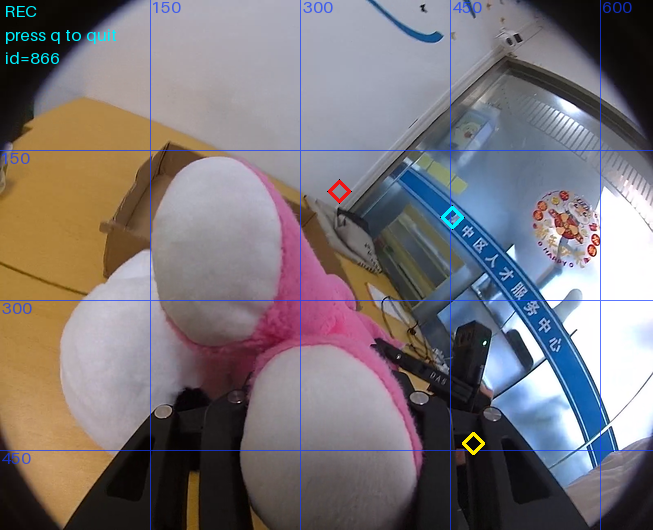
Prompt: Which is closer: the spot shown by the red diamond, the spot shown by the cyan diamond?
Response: Of the spot shown by the red diamond and the spot shown by the cyan diamond, the one in front from the camera's view is the spot shown by the cyan diamond.

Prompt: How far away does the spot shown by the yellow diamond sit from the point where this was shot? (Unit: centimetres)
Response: The range from the camera to the spot shown by the yellow diamond is 6.5 centimeters.

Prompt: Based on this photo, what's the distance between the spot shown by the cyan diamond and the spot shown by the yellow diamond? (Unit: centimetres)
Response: In the real scene, the spot shown by the cyan diamond and the spot shown by the yellow diamond are separated by 97.4 centimeters, point to point.

